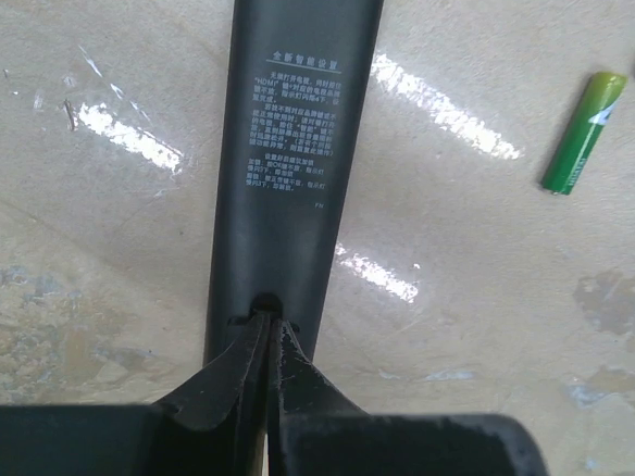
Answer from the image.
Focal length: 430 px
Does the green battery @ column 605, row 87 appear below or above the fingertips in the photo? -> In the photo, the green battery @ column 605, row 87 is above the fingertips.
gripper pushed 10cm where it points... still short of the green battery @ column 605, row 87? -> no
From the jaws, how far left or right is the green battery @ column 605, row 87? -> I'd say 116mm right.
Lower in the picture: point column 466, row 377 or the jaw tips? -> In the picture, point column 466, row 377 appears lower than the jaw tips.
